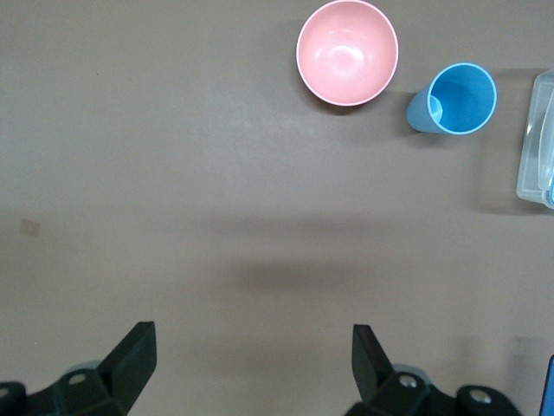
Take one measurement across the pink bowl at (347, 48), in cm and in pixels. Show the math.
Physical span ≈ 13.2 cm
Opposite edges: (297, 52), (397, 52)
Span in pixels = 397 − 297 = 100 px
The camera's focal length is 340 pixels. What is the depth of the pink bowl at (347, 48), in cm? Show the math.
Distance from the camera = focal length × physical span ÷ span in pixels = 340 × 13.2 ÷ 100 = 44.9 cm
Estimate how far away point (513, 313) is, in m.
0.54
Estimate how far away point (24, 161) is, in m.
0.51
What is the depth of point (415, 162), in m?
0.51
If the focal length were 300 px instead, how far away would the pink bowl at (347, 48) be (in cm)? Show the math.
Distance from the camera = focal length × physical span ÷ span in pixels = 300 × 13.2 ÷ 100 = 39.6 cm
